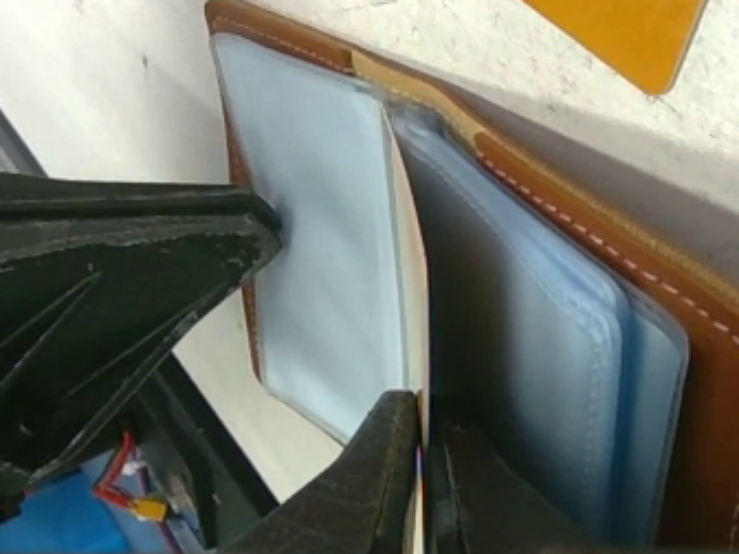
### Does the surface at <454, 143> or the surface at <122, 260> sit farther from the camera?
the surface at <122, 260>

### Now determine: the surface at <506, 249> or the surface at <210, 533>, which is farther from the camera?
the surface at <210, 533>

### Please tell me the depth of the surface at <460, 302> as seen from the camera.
~136 mm

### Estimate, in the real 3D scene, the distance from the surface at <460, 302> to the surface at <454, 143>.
~25 mm

